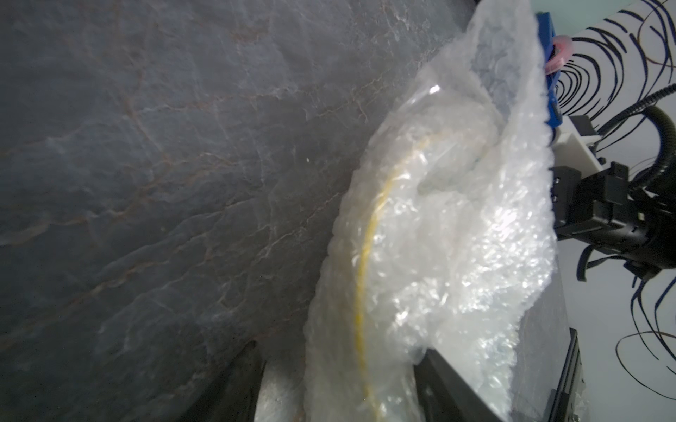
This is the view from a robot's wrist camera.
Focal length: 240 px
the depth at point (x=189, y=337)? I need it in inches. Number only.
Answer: 3.3
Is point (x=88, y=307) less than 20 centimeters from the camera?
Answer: yes
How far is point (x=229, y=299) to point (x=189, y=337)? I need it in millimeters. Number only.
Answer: 16
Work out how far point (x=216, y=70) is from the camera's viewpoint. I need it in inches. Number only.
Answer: 3.8
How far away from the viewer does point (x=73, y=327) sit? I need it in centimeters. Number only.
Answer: 6.6
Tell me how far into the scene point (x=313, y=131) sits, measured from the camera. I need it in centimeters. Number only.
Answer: 12.6
